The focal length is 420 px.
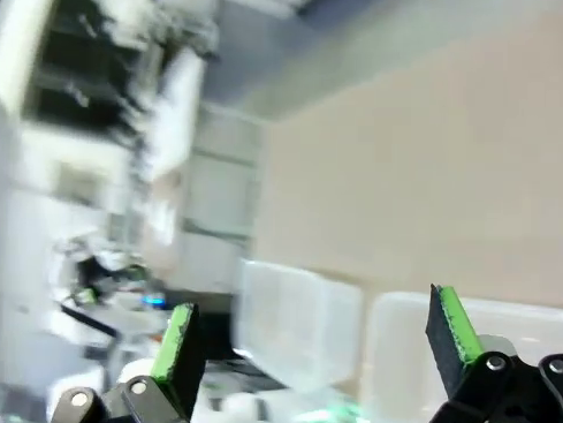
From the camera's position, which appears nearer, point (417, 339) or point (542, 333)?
point (542, 333)

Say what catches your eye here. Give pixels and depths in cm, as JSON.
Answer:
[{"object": "basket", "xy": [301, 316], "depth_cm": 87.7}]

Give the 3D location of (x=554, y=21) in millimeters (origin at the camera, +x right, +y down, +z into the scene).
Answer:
(349, -246, 418)

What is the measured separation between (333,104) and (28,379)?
16.030ft

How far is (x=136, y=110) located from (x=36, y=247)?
1.87 meters

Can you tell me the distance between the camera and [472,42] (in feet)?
1.78

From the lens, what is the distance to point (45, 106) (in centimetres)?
394.8

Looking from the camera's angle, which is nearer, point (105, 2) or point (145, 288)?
point (145, 288)

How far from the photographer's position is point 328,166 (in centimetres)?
85.6

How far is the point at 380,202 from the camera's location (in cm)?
69.5

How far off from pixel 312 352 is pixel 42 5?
14.706ft

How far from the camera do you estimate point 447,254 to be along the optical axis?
551 mm

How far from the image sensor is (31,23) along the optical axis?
11.527ft

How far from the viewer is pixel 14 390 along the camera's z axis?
3.83 meters

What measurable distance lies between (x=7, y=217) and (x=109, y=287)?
13.370ft

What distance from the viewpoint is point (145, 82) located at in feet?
13.50

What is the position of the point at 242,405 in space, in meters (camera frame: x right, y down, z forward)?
(-0.093, 0.441, 0.885)

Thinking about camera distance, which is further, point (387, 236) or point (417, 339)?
point (387, 236)
